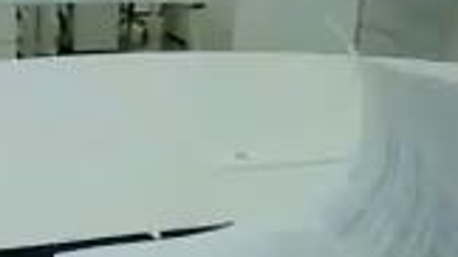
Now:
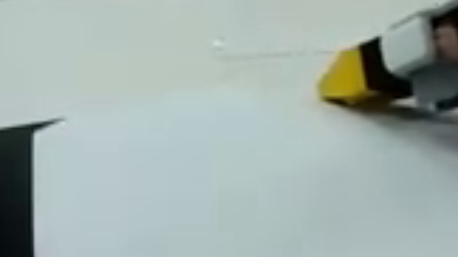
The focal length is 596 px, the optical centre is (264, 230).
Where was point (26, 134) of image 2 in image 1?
[48, 255]
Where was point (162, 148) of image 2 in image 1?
out of view
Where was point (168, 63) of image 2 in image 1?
[158, 173]
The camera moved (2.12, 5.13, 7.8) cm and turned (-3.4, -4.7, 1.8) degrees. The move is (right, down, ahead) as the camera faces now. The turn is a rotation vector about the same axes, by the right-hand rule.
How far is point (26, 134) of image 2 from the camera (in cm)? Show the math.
In image 1: (48, 255)
Lens distortion: too large to triangulate
Estimated depth ≈ 31.7 cm
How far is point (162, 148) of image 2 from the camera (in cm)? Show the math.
In image 1: out of view, so can't triangulate
Estimated depth ≈ 29.2 cm
